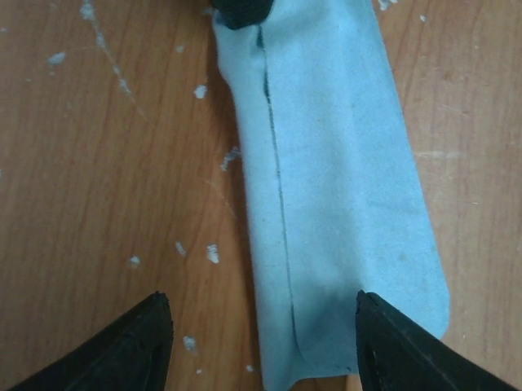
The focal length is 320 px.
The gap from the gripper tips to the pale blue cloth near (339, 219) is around 38 millimeters.
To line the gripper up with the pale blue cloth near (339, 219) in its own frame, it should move 25 millimeters to the right and 22 millimeters up.
